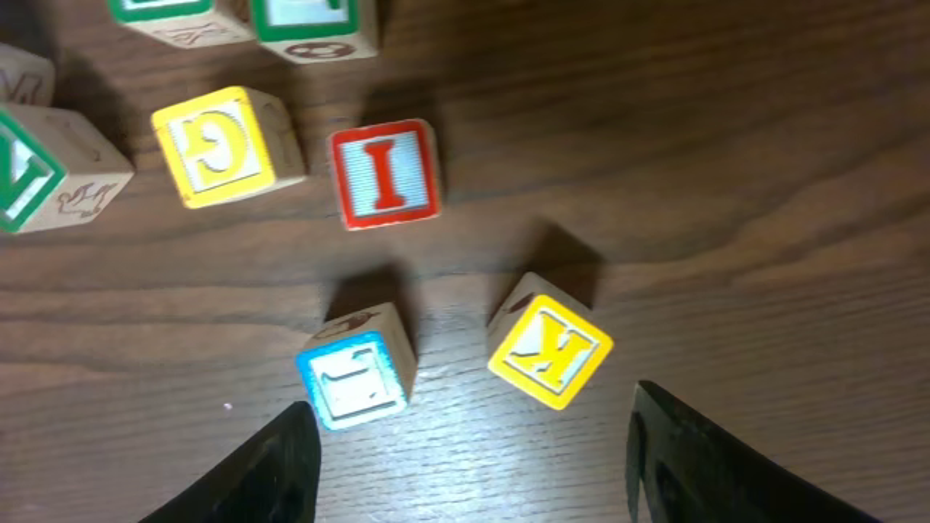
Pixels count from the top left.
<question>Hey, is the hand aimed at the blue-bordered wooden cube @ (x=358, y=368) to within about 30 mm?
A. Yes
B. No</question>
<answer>B.</answer>
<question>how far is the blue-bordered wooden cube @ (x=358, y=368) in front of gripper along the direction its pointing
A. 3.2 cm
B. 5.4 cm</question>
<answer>B.</answer>
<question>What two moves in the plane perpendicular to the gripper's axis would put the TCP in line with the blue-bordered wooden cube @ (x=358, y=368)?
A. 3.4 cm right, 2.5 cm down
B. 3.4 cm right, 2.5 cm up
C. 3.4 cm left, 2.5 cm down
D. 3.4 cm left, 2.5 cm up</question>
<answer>C.</answer>
